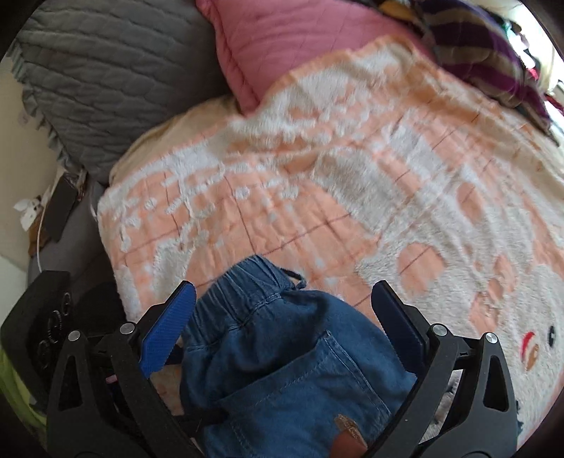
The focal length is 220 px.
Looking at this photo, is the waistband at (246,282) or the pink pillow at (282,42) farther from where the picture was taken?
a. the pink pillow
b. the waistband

a.

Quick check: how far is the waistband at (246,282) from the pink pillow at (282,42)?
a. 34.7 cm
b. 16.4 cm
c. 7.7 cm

a.

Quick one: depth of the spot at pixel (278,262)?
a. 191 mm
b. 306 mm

a.

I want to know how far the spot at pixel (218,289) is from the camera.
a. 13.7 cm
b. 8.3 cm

a.

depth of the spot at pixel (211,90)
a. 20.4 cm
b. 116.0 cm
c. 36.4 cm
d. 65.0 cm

c.

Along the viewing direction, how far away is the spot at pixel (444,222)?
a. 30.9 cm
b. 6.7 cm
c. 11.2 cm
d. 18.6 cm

d.

